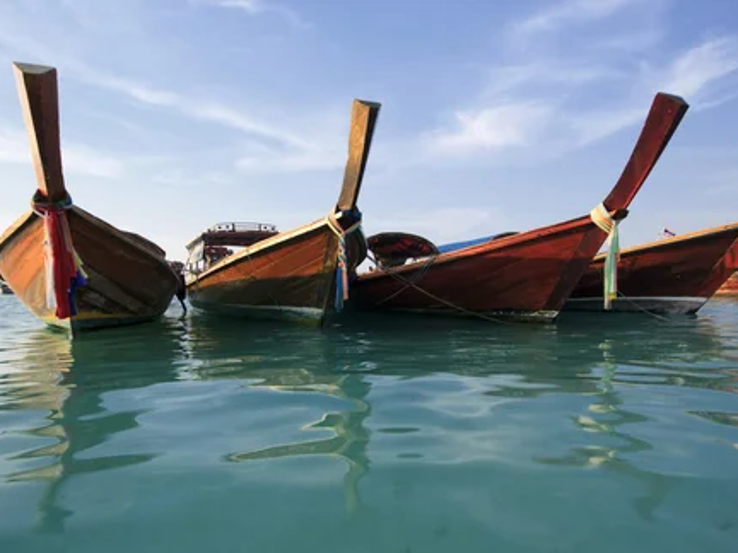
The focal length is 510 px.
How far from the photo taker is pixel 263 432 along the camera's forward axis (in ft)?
9.11

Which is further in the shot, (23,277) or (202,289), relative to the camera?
(202,289)

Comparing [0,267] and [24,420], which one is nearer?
[24,420]

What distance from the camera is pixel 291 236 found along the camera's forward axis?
27.4 ft

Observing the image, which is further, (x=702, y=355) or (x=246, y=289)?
(x=246, y=289)

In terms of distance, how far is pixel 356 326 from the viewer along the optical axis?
9532 millimetres

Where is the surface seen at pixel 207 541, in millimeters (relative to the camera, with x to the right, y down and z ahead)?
(-516, 850, 1641)

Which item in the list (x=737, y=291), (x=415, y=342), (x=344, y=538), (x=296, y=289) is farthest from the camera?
(x=737, y=291)

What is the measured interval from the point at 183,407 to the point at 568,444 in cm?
237

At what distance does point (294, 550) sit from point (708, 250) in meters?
13.0

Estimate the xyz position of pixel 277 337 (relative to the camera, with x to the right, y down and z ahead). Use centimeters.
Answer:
(-137, 91, 772)

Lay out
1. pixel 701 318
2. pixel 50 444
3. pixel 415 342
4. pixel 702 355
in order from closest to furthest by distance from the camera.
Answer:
pixel 50 444
pixel 702 355
pixel 415 342
pixel 701 318

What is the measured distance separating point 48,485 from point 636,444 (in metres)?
2.63

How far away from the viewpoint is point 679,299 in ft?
40.7

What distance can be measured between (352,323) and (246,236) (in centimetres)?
737

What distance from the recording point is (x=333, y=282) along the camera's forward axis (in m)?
8.40

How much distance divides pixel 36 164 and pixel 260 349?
11.1 feet

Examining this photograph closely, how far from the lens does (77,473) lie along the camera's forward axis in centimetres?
221

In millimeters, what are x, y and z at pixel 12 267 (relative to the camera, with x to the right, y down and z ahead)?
(-6373, -166, 9202)

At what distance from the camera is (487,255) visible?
9.40 meters

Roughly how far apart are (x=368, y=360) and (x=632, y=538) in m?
3.83

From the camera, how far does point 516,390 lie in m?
3.82

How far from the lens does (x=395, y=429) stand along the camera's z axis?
2.80m
